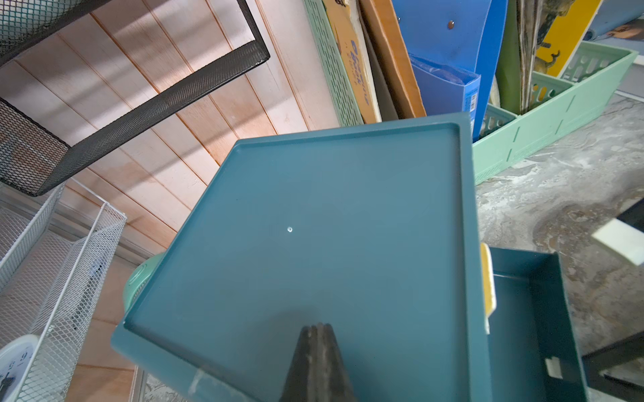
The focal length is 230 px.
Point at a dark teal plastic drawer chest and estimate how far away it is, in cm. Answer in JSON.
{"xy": [314, 226], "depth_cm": 13.8}
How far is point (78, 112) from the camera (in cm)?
35.2
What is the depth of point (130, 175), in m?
0.432
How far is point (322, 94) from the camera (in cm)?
45.1
